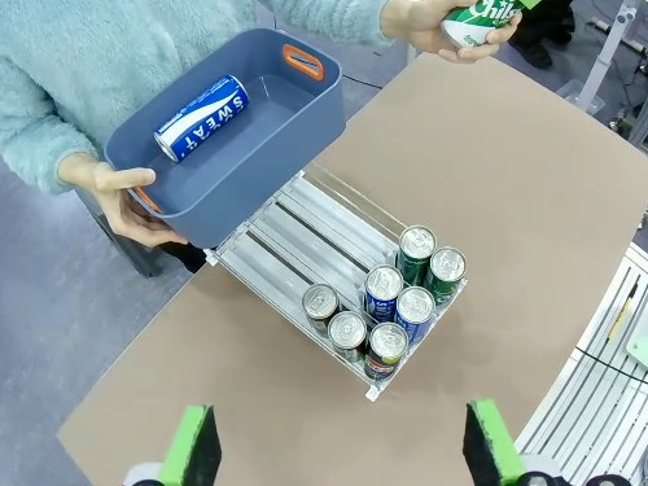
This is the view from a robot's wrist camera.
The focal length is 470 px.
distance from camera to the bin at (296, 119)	52 cm
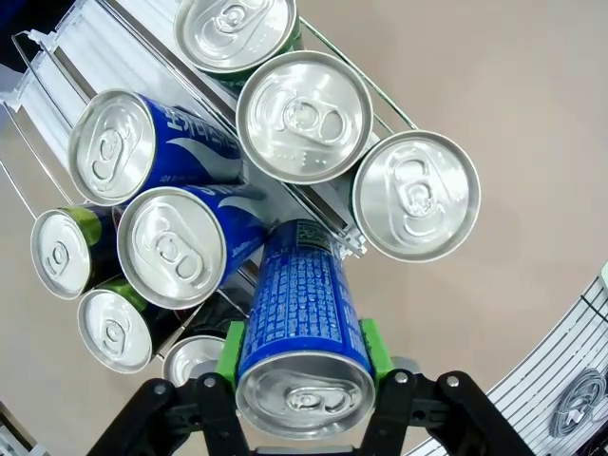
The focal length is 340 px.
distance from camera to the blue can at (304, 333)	11 cm
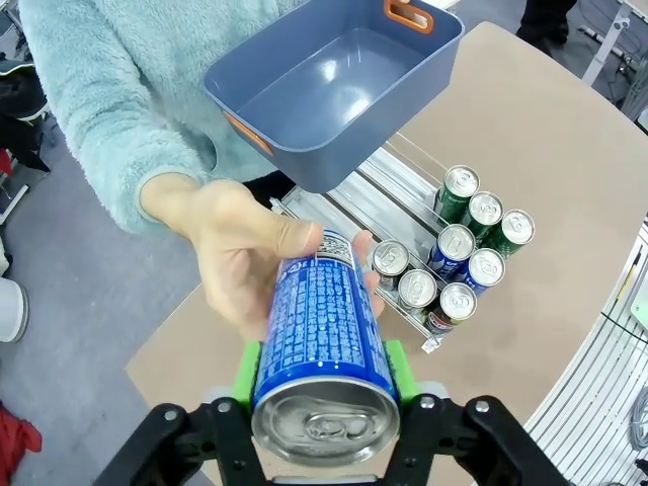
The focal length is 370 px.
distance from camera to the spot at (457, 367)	55 cm
